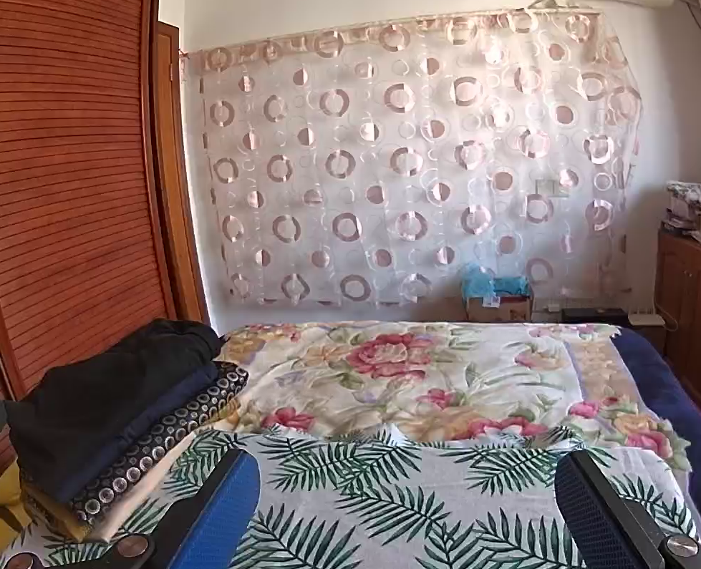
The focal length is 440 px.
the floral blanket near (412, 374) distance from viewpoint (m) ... 1.196
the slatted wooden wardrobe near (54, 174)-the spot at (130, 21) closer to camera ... slatted wooden wardrobe near (54, 174)
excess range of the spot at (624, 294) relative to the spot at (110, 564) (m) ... 1.810
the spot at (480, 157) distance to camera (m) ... 1.918
